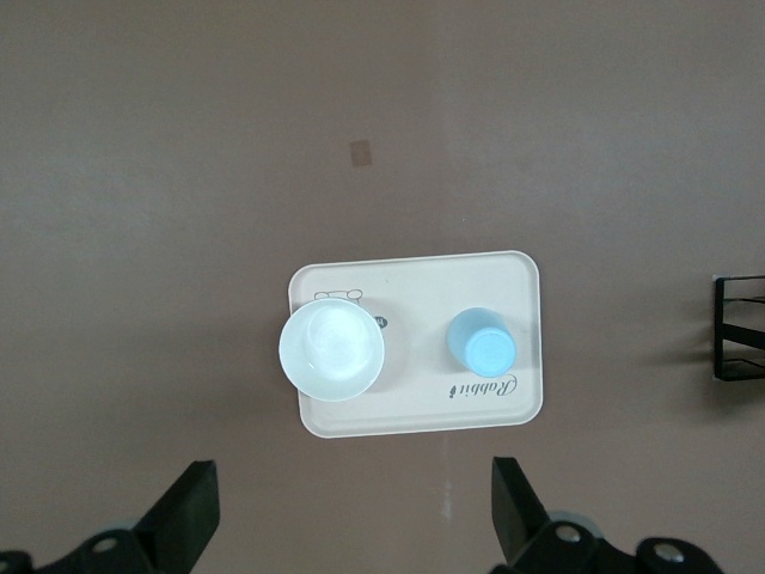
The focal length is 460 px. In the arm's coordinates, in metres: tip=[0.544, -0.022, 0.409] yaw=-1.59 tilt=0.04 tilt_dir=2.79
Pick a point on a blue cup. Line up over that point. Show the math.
Blue cup: at (479, 340)
Spot straight below the gripper: (382, 300)
Error right in the image ≈ 0.102 m
Error up in the image ≈ -0.027 m
Image right, in the arm's axes = (cos(yaw), sin(yaw)) = (cos(-1.59), sin(-1.59)) = (-0.019, -1.000)
Image up, in the arm's axes = (-sin(yaw), cos(yaw)) = (1.000, -0.019)
Move = error right × image right + error up × image up = 0.102 × (-0.019, -1.000) + (-0.027) × (1.000, -0.019) = (-0.029, -0.101) m
New position = tip + move = (0.544, -0.022) + (-0.029, -0.101) = (0.515, -0.123) m
Distance to move = √((-0.029)² + (-0.101)²) = 0.105 m
Lined up already (within 0.02 m)? 0.105 ≥ 0.02, so no
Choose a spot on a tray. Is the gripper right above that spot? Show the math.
Tray: at (423, 391)
Spot straight below the gripper: (382, 300)
Error right in the image ≈ 0.049 m
Error up in the image ≈ -0.116 m
Image right, in the arm's axes = (cos(yaw), sin(yaw)) = (cos(-1.59), sin(-1.59)) = (-0.019, -1.000)
Image up, in the arm's axes = (-sin(yaw), cos(yaw)) = (1.000, -0.019)
Move = error right × image right + error up × image up = 0.049 × (-0.019, -1.000) + (-0.116) × (1.000, -0.019) = (-0.117, -0.047) m
New position = tip + move = (0.544, -0.022) + (-0.117, -0.047) = (0.427, -0.069) m
Distance to move = √((-0.117)² + (-0.047)²) = 0.126 m
Lined up (within 0.02 m)? 0.126 ≥ 0.02, so no
